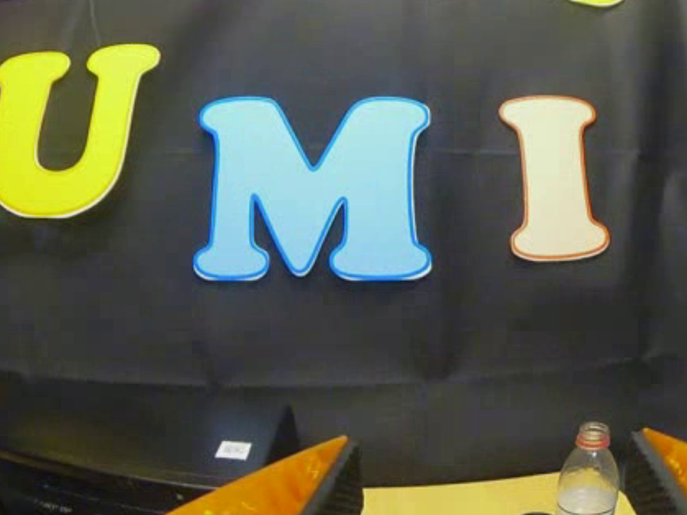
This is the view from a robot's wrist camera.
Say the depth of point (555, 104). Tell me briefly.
The camera depth at point (555, 104) is 0.731m.
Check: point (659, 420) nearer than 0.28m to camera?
No
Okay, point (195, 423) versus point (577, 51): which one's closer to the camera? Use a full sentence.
Checking point (195, 423) against point (577, 51), the one with less depth is point (195, 423).
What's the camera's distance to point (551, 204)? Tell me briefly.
Looking through the camera, point (551, 204) is about 0.717m away.
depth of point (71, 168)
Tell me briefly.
From the viewpoint of this photo, point (71, 168) is 0.712m away.
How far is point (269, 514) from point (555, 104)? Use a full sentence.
In the real scene, point (269, 514) and point (555, 104) are separated by 0.780m, point to point.
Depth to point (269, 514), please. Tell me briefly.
The depth of point (269, 514) is 0.112m.
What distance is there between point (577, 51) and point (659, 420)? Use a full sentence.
In the real scene, point (577, 51) and point (659, 420) are separated by 0.706m, point to point.
